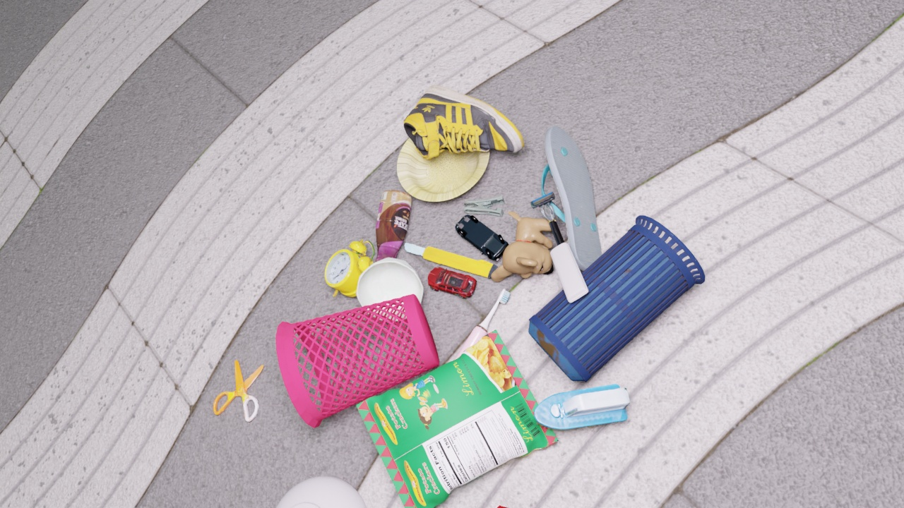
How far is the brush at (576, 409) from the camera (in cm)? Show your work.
Opposite edges: (534, 415), (629, 401)
Physical size across the view ≈ 14.3 cm
Size in pixels = √((629 − 534)² + (415 − 401)²) = 96 px
Focal length ≈ 650 px
Distance = focal length × physical size ÷ size in pixels = 650 × 14.3 ÷ 96 = 96.8 cm
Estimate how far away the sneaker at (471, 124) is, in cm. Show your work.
Opposite edges: (406, 133), (514, 124)
Physical size across the view ≈ 19.9 cm
Size in pixels = √((514 − 406)² + (133 − 124)²) = 108 px
Distance = focal length × physical size ÷ size in pixels = 650 × 19.9 ÷ 108 = 119.8 cm
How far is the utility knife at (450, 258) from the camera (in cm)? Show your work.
Opposite edges: (403, 247), (494, 270)
Physical size across the view ≈ 16.9 cm
Size in pixels = √((494 − 403)² + (270 − 247)²) = 94 px
Distance = focal length × physical size ÷ size in pixels = 650 × 16.9 ÷ 94 = 116.9 cm
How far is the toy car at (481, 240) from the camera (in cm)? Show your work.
Opposite edges: (458, 221), (503, 252)
Physical size across the view ≈ 9.8 cm
Size in pixels = √((503 − 458)² + (252 − 221)²) = 55 px
Distance = focal length × physical size ÷ size in pixels = 650 × 9.8 ÷ 55 = 115.8 cm
